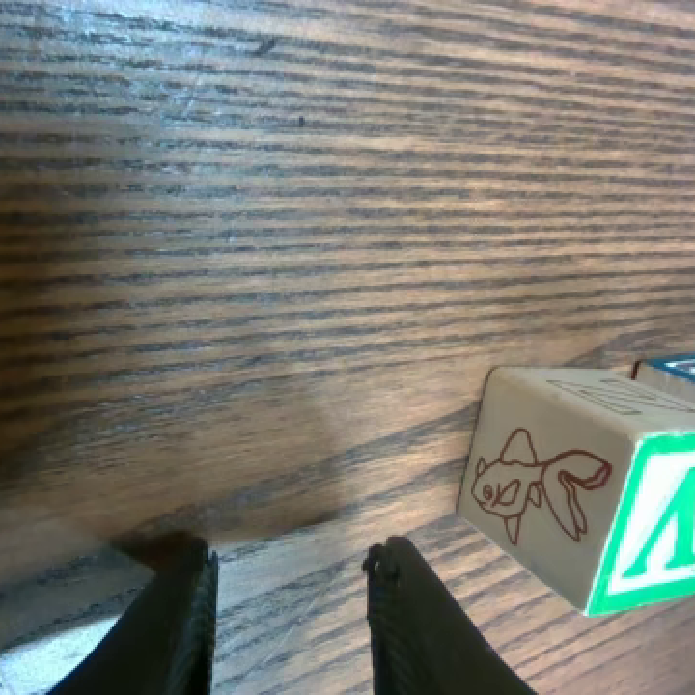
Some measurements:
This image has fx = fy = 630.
If you want to line up with the block @ <612, 510>, is it a left or a right move? Right.
i need the depth for the block @ <612, 510>
(in centimeters) 8.9 cm.
